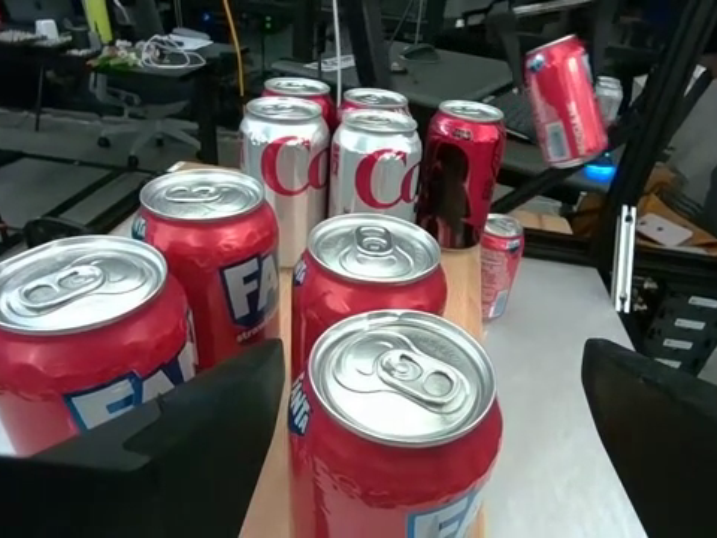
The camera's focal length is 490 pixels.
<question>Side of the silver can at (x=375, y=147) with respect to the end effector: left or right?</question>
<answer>Left</answer>
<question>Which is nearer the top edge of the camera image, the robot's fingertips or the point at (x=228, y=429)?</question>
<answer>The robot's fingertips</answer>
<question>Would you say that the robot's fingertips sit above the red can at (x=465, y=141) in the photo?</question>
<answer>No</answer>
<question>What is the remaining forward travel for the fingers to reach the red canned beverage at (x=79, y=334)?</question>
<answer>30 millimetres</answer>
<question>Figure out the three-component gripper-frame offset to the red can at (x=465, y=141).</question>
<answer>Right: 52 millimetres / up: 24 millimetres / forward: 302 millimetres</answer>
